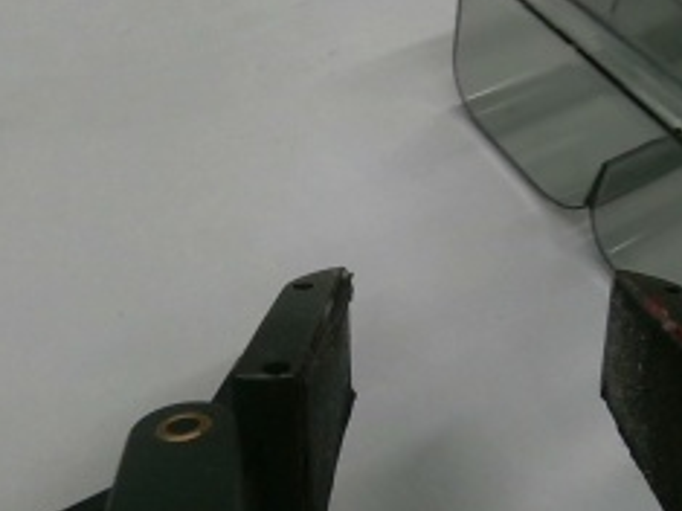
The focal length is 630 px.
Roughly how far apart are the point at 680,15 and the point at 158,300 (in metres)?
0.16

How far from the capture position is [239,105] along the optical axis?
189mm

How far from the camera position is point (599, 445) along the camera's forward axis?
12.7 cm

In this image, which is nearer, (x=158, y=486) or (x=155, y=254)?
(x=158, y=486)

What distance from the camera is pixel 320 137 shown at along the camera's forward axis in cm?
18.0

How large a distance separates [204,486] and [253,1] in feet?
0.62

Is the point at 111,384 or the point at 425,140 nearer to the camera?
the point at 111,384

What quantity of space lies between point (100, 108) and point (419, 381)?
12.1cm

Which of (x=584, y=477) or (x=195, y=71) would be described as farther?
(x=195, y=71)

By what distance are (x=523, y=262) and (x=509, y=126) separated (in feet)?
0.12

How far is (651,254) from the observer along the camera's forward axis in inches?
5.95

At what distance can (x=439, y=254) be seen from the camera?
0.514 ft

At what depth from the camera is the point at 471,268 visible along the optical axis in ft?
0.50

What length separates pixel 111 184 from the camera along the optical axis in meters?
0.17

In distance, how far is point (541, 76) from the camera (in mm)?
144

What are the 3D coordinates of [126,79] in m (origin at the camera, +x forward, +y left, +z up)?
(0.196, 0.062, 0.051)

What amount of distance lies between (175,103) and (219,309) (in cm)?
7.1

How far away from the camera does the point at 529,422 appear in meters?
0.13

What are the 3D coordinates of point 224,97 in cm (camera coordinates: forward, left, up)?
(19.1, 3.3, 4.6)

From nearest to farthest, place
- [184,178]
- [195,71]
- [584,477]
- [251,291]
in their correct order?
[584,477]
[251,291]
[184,178]
[195,71]

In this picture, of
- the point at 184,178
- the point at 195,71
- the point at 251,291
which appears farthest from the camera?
the point at 195,71

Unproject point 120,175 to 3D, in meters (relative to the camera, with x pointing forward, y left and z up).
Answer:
(0.175, 0.057, 0.021)

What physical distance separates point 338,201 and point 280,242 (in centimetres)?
1.9
